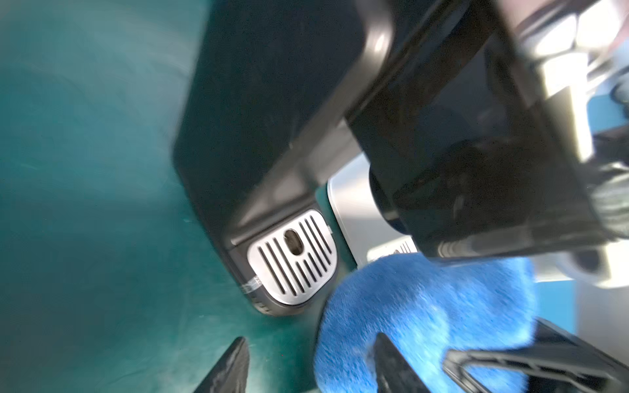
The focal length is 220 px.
1. how far the surface at <63, 178> from the surface at <289, 315>
Roughly 195 mm.
2. Of the drip tray and the surface at <138, 306>, which one is farther from the camera?
The drip tray.
3. what depth is the surface at <546, 350> at
Roughly 129 mm.
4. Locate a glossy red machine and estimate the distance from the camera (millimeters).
Not visible.
